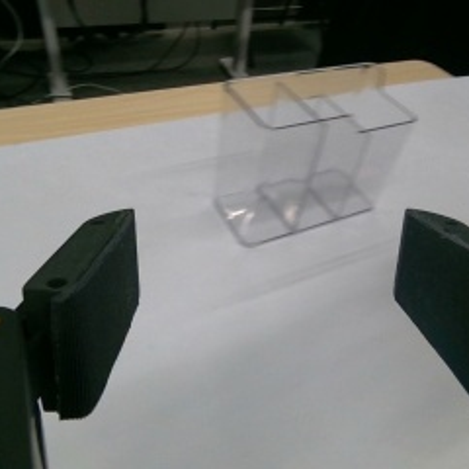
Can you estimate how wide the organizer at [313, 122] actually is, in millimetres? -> Roughly 136 mm.
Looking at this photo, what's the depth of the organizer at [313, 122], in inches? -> About 10.0 in.
